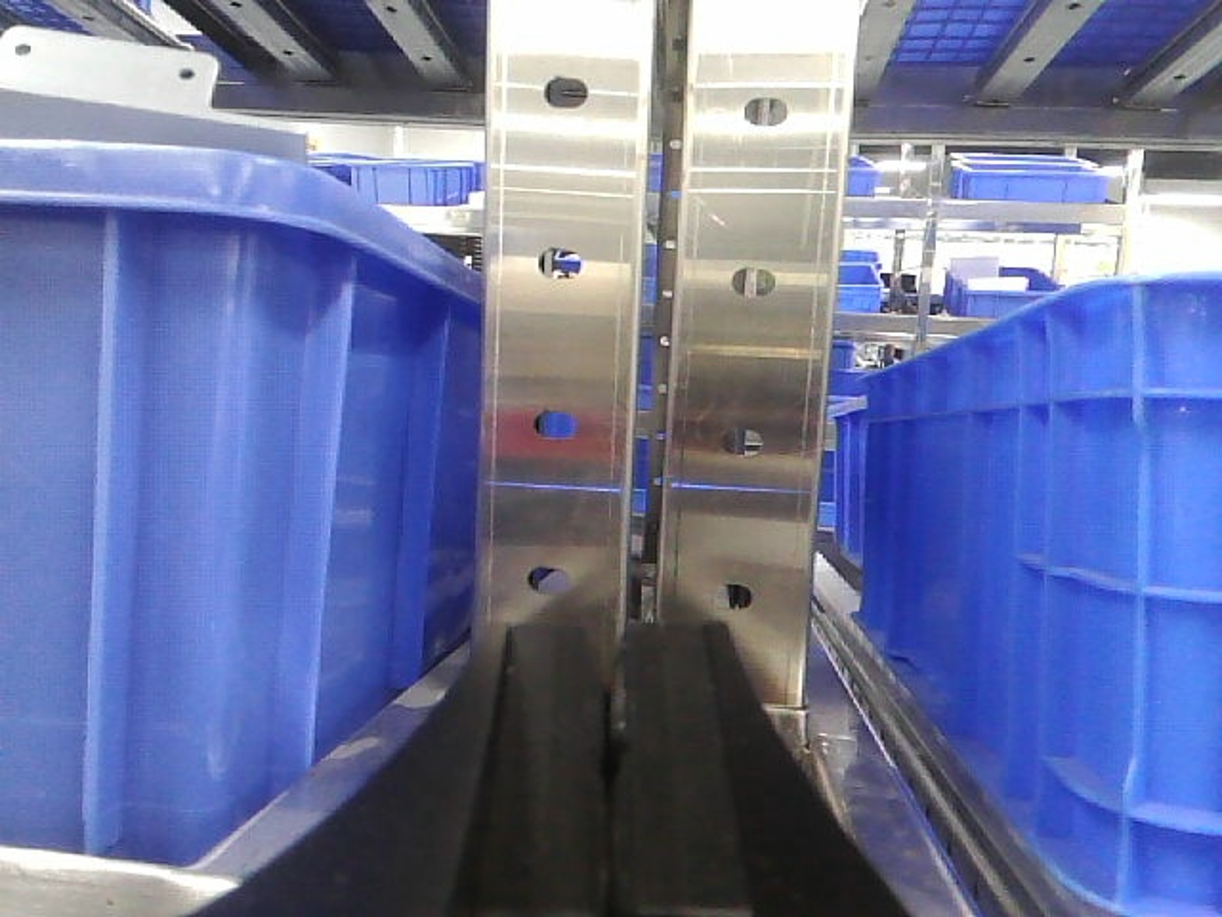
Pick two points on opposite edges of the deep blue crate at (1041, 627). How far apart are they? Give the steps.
Actual span ≈ 16.3 cm
Edges: (1041, 302), (1041, 854)
Span in the image = 854 - 302 = 552 px
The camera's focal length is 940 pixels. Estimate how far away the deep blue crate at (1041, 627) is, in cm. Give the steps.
Distance = focal length * actual span / span in the image = 940 * 16.3 / 552 = 27.8 cm
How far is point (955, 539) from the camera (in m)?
0.401
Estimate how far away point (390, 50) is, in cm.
109.5
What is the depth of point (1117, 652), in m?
0.246
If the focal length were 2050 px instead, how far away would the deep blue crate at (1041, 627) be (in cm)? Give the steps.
Distance = focal length * actual span / span in the image = 2050 * 16.3 / 552 = 60.5 cm
